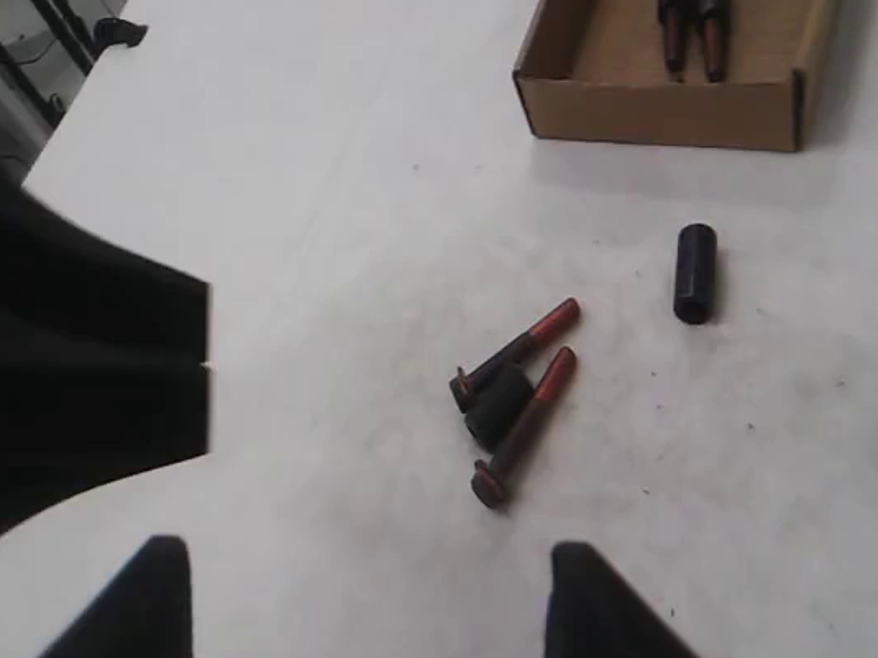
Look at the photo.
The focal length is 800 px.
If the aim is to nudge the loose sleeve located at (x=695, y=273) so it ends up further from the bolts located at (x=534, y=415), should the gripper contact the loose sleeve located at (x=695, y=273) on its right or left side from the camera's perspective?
left
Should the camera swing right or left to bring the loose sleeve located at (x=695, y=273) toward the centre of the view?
right
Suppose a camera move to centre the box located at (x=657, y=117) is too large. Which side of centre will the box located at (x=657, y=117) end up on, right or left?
left
